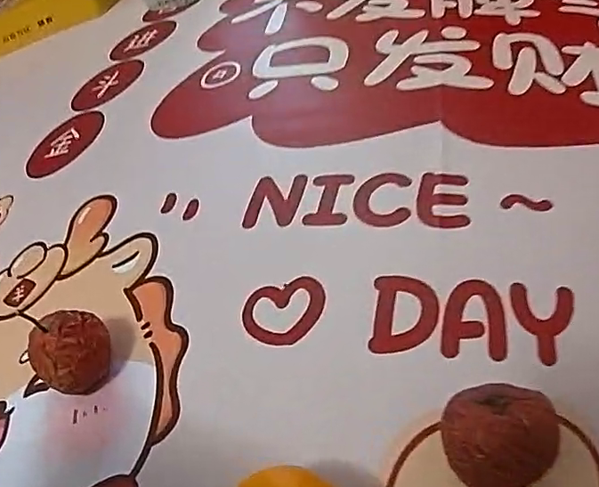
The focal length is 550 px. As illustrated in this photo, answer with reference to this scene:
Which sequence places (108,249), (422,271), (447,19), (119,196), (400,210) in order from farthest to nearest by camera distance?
(447,19)
(119,196)
(108,249)
(400,210)
(422,271)

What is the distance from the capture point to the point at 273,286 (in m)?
0.202

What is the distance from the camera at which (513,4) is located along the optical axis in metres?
0.331

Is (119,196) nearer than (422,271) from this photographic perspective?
No

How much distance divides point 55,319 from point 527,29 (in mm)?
304

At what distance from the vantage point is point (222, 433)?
6.51 inches

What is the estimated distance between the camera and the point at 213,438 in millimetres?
165

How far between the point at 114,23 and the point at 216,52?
0.185 m

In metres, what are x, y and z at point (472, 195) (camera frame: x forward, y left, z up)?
(0.212, -0.068, 0.022)

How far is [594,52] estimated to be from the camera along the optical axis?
277mm

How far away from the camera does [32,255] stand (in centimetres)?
25.8

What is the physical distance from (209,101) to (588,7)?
263 mm

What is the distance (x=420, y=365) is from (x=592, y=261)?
0.078 meters

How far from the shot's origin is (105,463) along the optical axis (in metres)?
0.168

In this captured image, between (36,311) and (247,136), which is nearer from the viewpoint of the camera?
(36,311)

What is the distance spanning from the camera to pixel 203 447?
163mm

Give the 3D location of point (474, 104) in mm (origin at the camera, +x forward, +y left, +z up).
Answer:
(255, -84, 73)

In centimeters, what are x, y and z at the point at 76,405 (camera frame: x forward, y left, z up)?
(18.7, 8.5, -5.7)

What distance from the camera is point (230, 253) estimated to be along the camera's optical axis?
0.219m

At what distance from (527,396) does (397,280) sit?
0.073 metres

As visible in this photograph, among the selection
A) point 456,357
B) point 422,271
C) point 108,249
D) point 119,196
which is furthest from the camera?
point 119,196

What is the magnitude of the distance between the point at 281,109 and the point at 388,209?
0.100m

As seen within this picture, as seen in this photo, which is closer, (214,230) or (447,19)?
(214,230)
